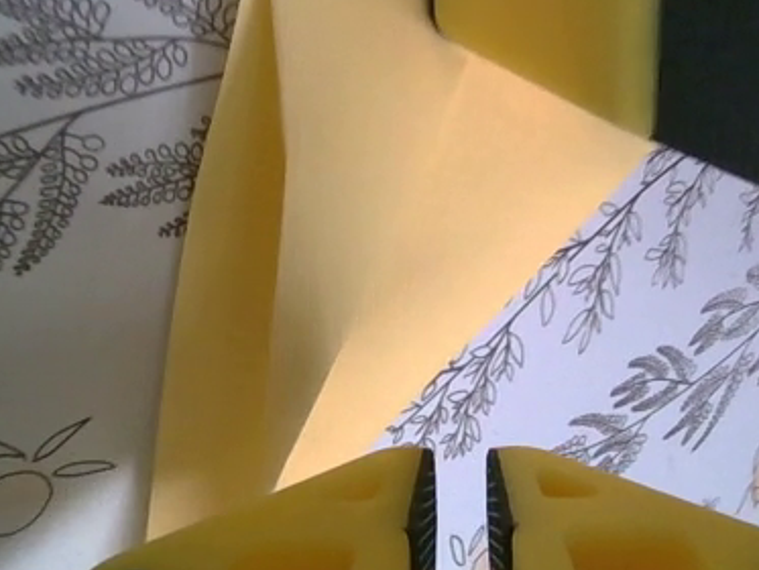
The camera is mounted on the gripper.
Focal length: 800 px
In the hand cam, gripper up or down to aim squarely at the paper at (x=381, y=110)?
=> It has to go up to point at the paper at (x=381, y=110).
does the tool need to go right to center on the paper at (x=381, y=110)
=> No
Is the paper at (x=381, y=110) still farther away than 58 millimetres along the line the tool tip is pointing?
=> No
